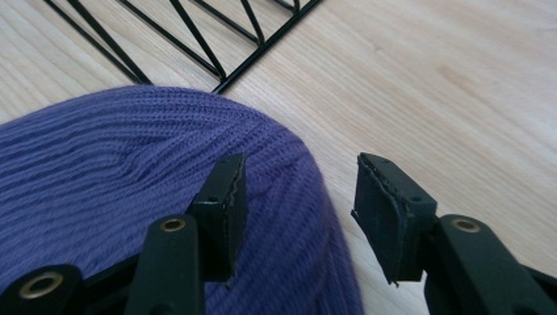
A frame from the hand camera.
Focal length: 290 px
Prompt: Distance from camera: which is greater, the spot at (549, 218) or the spot at (133, 75)?
(a) the spot at (549, 218)
(b) the spot at (133, 75)
Response: (b) the spot at (133, 75)

Prompt: How far away does the spot at (484, 193) sit from the point where this was shot?
(a) 65mm
(b) 135mm
Response: (b) 135mm

Prompt: Which has the larger depth value, the spot at (33, 67) or the spot at (212, 236)?
(a) the spot at (212, 236)
(b) the spot at (33, 67)
Response: (b) the spot at (33, 67)

Prompt: In the actual world, the spot at (549, 218) is how far from the spot at (484, 193)?
(a) 29mm
(b) 50mm
Response: (a) 29mm

Prompt: distance camera the spot at (289, 105)
(a) 103mm
(b) 154mm
Response: (b) 154mm

Prompt: Depth to the spot at (540, 159), please.
(a) 65mm
(b) 138mm
(c) 294mm
(d) 30mm
Response: (b) 138mm

Prompt: Could you tell me how far apart the spot at (133, 75) and the spot at (289, 105) really are?
(a) 59mm
(b) 93mm
(c) 38mm
Response: (b) 93mm

